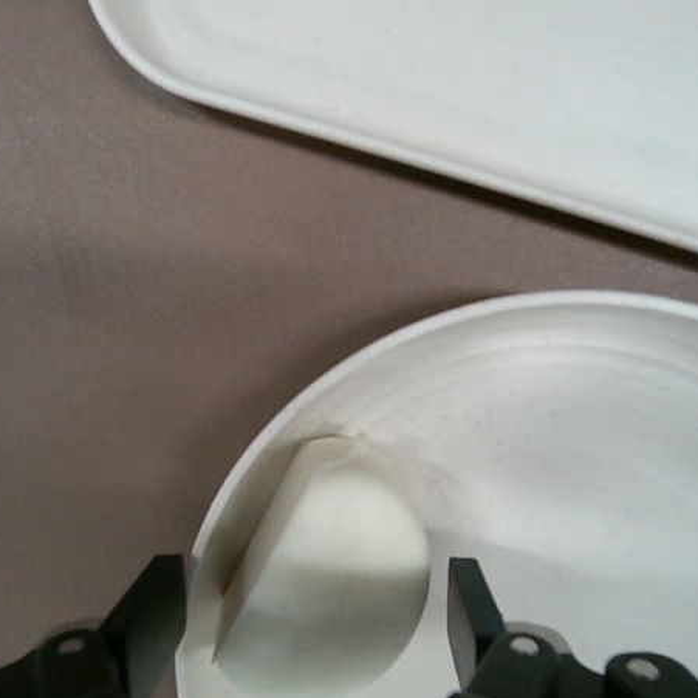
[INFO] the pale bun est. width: 4.6 cm
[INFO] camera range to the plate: 15.8 cm
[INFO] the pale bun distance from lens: 13.6 cm
